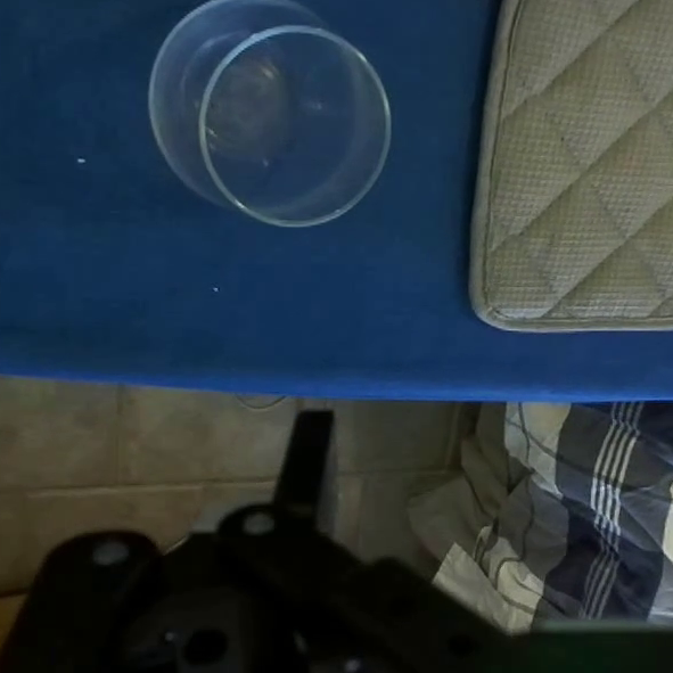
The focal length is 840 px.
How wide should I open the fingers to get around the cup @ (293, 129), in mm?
It measures about 105 millimeters.
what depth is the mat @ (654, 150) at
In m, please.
Estimated at 0.468 meters.
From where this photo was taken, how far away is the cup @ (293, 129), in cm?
Maybe 39.7 centimeters.
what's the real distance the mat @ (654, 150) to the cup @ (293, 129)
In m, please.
Around 0.205 meters, point to point.
